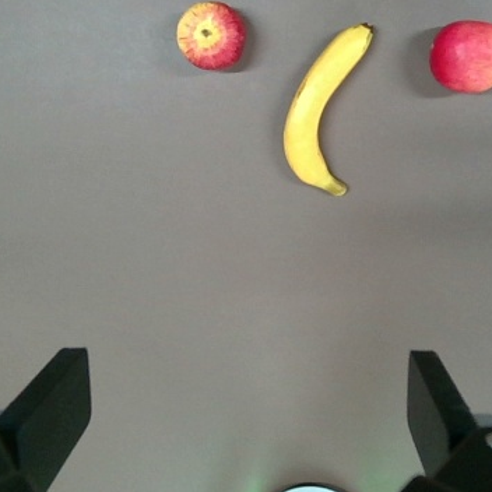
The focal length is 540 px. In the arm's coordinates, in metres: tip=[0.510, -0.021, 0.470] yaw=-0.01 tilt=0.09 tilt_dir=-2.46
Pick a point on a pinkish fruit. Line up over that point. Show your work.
Pinkish fruit: pixel (211, 34)
Spot straight below the gripper: (302, 169)
Error right in the image ≈ -0.090 m
Error up in the image ≈ 0.146 m
Image right, in the arm's axes = (cos(yaw), sin(yaw)) = (cos(-0.01), sin(-0.01)) = (1.000, -0.010)
Image up, in the arm's axes = (-sin(yaw), cos(yaw)) = (0.010, 1.000)
Move = error right × image right + error up × image up = -0.090 × (1.000, -0.010) + 0.146 × (0.010, 1.000) = (-0.089, 0.147) m
Target = tip + move = (0.510, -0.021) + (-0.089, 0.147) = (0.421, 0.126) m
Distance to move = √((-0.089)² + 0.147²) = 0.172 m
Lined up before moving (within 0.02 m)? 0.172 ≥ 0.02, so no
